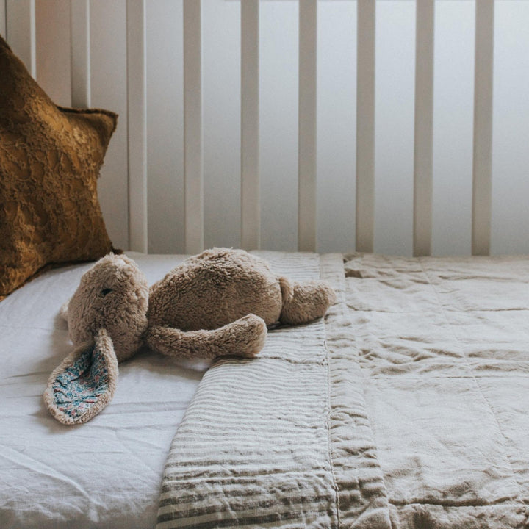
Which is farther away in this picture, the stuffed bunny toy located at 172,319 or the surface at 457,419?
stuffed bunny toy located at 172,319

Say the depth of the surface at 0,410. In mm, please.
994

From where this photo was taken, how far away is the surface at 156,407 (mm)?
1001

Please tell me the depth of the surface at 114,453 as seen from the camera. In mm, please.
901

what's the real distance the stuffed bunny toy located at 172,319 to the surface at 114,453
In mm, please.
276

